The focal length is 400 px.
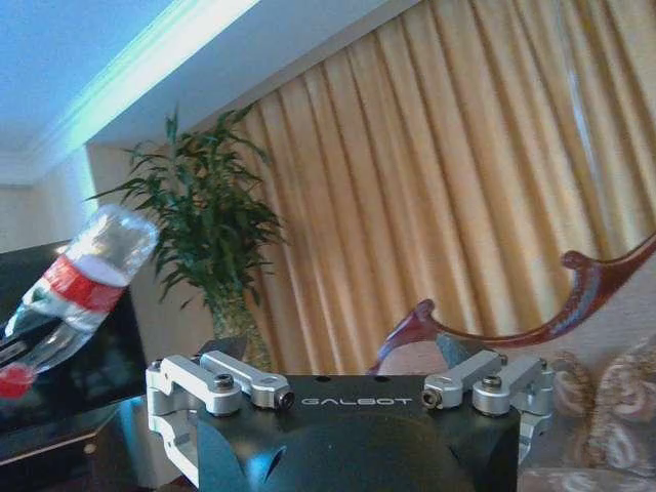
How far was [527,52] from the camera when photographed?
1819 mm

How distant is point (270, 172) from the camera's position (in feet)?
8.87

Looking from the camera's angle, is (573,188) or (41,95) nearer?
(573,188)

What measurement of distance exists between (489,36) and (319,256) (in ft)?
4.92

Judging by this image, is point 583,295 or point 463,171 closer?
point 583,295

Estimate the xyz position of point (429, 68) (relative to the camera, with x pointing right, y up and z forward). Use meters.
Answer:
(0.552, 0.937, 2.069)

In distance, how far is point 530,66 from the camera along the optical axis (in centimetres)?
181.7

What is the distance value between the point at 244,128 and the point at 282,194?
556 millimetres

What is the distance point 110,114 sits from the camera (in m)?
2.30

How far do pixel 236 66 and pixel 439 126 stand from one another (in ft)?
3.67

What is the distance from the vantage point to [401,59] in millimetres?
2149

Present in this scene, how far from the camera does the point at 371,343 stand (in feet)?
7.96

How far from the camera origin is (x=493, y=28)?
189.6 centimetres

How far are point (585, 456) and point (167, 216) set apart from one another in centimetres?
194.6

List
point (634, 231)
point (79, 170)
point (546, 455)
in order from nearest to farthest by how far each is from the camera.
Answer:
point (546, 455) < point (634, 231) < point (79, 170)

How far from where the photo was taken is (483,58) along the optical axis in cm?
192.8

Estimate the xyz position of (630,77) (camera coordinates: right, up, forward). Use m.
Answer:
(1.270, 0.709, 1.644)
